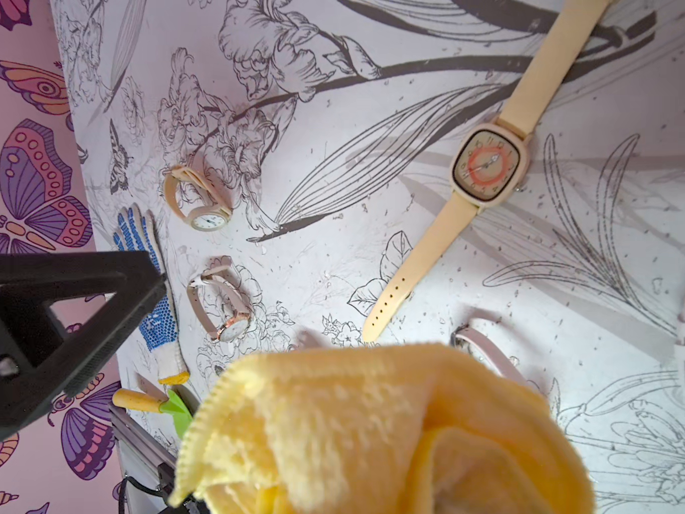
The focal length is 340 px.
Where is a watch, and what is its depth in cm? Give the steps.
Location: (489, 168)
Edge pixels: (457, 154), (517, 186)
Size in the image = sqrt((517 - 457)^2 + (186 - 154)^2) = 68 px
Real size: about 3.3 cm
Depth = focal length * real size / size in the image = 340 * 3.3 / 68 = 16.5 cm
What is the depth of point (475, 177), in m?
0.170
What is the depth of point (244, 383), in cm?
6.2
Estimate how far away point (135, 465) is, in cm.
63.9
